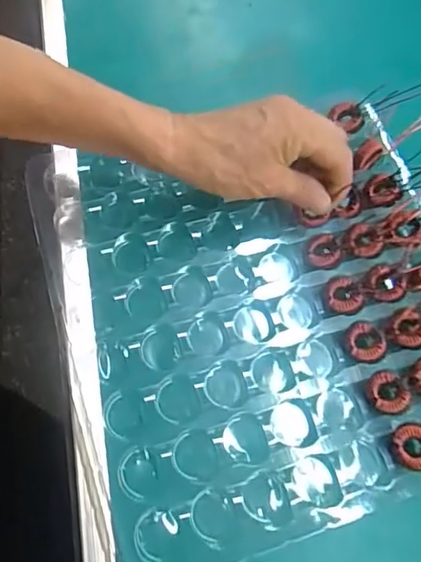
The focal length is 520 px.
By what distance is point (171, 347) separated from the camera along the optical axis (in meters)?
0.360

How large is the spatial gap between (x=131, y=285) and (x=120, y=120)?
0.113 m

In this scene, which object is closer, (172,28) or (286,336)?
(286,336)

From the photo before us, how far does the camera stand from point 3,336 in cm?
102.3

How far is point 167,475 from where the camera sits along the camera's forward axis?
1.112 feet

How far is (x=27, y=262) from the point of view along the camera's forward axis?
1.065 m

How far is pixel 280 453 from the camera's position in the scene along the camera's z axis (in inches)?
13.70

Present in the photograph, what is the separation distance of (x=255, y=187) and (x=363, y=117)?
152 millimetres

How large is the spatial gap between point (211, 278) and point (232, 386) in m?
0.074

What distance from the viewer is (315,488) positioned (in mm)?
358

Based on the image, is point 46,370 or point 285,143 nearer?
point 285,143

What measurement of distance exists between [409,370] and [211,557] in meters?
0.175

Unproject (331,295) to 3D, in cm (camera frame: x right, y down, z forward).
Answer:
(8.2, 0.7, 39.0)

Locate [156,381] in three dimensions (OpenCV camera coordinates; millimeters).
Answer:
(-37, 62, 341)

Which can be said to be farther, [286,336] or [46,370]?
[46,370]

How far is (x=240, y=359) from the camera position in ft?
1.178

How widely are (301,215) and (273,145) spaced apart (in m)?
0.085

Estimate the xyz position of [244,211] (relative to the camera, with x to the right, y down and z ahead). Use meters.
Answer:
(0.023, -0.055, 0.394)

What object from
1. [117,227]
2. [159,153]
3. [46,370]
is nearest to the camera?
[159,153]

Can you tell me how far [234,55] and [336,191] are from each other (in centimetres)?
19.1

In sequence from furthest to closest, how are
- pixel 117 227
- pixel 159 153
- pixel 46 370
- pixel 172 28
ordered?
1. pixel 46 370
2. pixel 172 28
3. pixel 117 227
4. pixel 159 153

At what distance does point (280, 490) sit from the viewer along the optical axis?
347 mm

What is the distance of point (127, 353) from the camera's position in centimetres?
35.5
